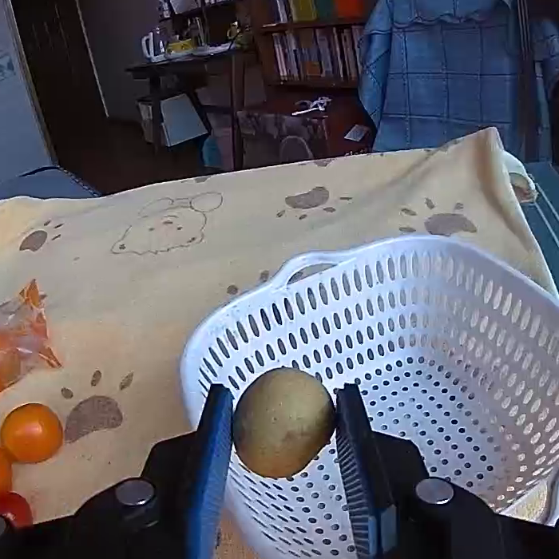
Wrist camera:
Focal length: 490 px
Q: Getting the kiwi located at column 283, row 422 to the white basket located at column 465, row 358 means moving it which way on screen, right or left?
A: right
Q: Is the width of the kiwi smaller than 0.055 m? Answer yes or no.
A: yes
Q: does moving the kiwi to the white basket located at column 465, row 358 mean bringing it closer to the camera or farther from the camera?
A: farther
